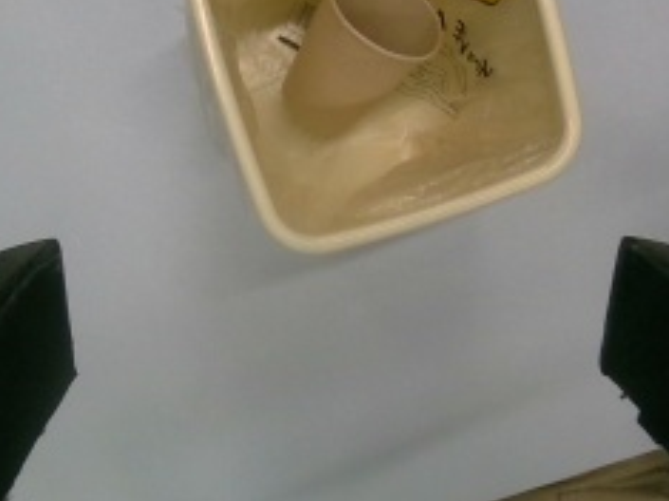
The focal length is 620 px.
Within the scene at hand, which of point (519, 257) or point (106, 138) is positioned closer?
point (106, 138)

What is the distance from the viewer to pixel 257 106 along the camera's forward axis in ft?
1.300

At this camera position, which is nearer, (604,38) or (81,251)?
(81,251)

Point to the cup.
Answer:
[362,44]

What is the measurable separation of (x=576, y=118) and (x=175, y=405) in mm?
312

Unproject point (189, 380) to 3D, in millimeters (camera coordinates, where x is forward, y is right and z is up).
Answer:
(428, -102, -90)

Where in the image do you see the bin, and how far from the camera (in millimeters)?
[232, 86], 271 millimeters

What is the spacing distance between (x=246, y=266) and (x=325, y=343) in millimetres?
79

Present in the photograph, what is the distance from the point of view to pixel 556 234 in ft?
1.509

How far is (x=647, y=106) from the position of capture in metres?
0.456

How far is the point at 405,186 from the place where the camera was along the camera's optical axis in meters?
0.384

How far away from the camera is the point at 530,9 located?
0.292 m

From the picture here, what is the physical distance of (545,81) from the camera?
11.75 inches

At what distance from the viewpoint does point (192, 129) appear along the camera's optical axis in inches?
15.76

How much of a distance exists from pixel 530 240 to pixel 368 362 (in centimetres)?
14.6

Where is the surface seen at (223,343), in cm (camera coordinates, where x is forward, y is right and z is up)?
(42.8, -7.8, -6.4)

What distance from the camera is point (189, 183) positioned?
406 mm

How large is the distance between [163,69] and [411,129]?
6.58 inches

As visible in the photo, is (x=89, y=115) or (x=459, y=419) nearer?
(x=89, y=115)
